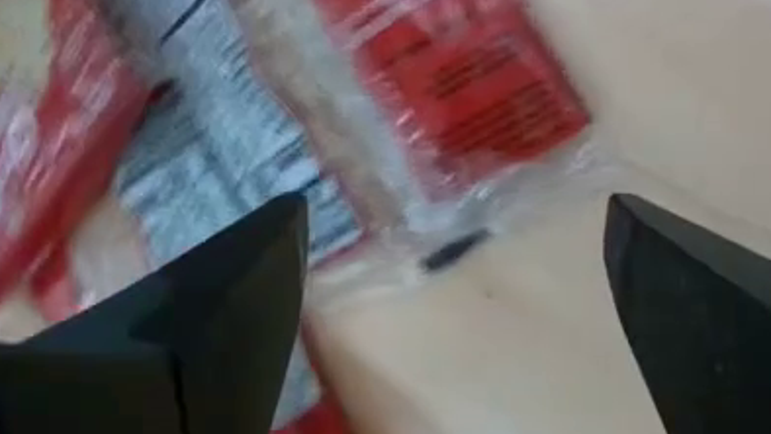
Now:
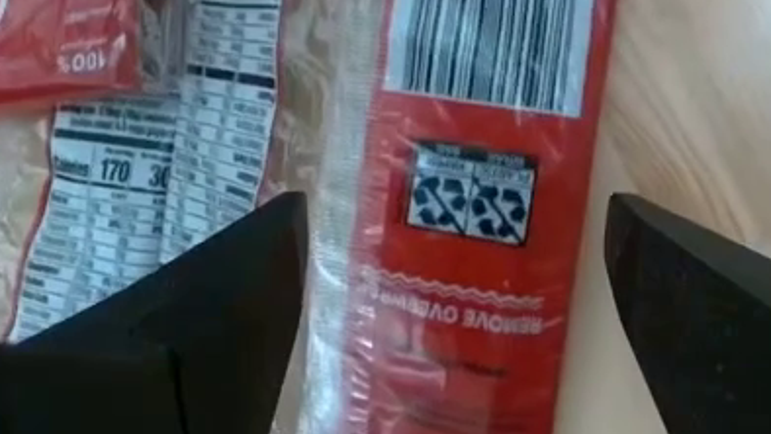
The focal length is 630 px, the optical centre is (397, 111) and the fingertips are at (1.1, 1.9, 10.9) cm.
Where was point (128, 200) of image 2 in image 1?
[198, 189]
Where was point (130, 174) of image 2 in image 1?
[189, 170]
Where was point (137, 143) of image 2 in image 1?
[181, 145]
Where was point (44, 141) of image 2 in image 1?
[119, 204]
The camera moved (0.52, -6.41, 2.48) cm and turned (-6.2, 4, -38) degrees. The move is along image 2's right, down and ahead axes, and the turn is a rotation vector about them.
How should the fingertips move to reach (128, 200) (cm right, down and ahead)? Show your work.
Same point in image 1: (198, 189)
Lens distortion: small
Without the rotation = (198, 189) rotated by (6.2, -4, 38) degrees = (167, -31)
Shift in y = -31 - 200 = -231 px
Pixels from centre = -31 - 111 = -142 px
Depth = (focal length * move down - pixels from centre * move ahead) / shift = (630 * (-6.41) - (-142) * 2.48) / (-231) = (-4038.3 - (-352.16)) / (-231) = -3686.14 / (-231) = 16.0 cm
Right of the camera = (x - centre x) * depth / focal length = (128 - 397) * 16.0 / 630 = -6.8 cm
Down from the camera = (y - centre y) * depth / focal length = (200 - 111) * 16.0 / 630 = 2.3 cm
From the fingertips = (right, down, depth) - fingertips = (-6.8, 2.3, 16.0) - (1.1, 1.9, 10.9) = (-7.9, 0.4, 5.1) cm
Would the fingertips close on that exact spot? no
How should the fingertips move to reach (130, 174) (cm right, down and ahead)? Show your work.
Same point in image 1: (189, 170)
Lens distortion: small
Without the rotation = (189, 170) rotated by (6.2, -4, 38) degrees = (171, -52)
Shift in y = -52 - 174 = -226 px
Pixels from centre = -52 - 111 = -163 px
Depth = (focal length * move down - pixels from centre * move ahead) / shift = (630 * (-6.41) - (-163) * 2.48) / (-226) = (-4038.3 - (-404.24)) / (-226) = -3634.06 / (-226) = 16.1 cm
Right of the camera = (x - centre x) * depth / focal length = (130 - 397) * 16.1 / 630 = -6.8 cm
Down from the camera = (y - centre y) * depth / focal length = (174 - 111) * 16.1 / 630 = 1.6 cm
From the fingertips = (right, down, depth) - fingertips = (-6.8, 1.6, 16.1) - (1.1, 1.9, 10.9) = (-7.9, -0.3, 5.2) cm
Would the fingertips close on that exact spot? no
